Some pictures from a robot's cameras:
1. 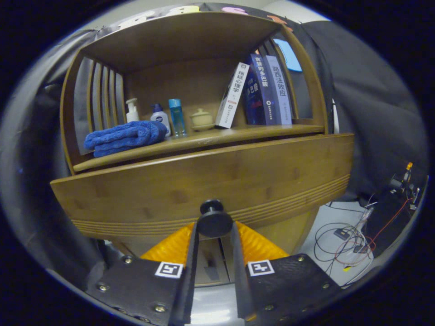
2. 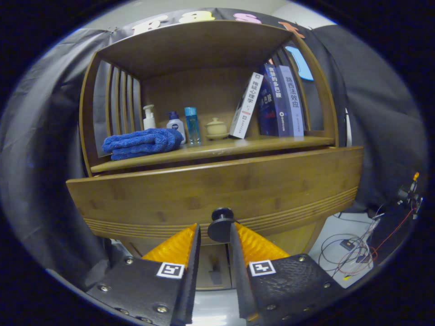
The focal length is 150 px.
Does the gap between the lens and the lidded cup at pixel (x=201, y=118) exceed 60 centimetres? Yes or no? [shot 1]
No
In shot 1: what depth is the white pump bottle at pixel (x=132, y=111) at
Roughly 42.9 centimetres.
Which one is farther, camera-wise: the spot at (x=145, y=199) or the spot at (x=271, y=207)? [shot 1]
I'd go with the spot at (x=271, y=207).
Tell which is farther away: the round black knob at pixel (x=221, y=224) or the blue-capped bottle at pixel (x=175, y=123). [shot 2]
The blue-capped bottle is deeper.
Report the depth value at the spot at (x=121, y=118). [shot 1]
About 42.9 centimetres from the camera.
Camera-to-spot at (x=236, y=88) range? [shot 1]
I'd say 38.3 centimetres.
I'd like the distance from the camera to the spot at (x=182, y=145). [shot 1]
Roughly 23.0 centimetres.
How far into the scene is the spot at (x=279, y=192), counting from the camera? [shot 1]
The spot at (x=279, y=192) sits about 18.2 centimetres away.
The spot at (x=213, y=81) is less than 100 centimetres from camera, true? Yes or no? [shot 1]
Yes
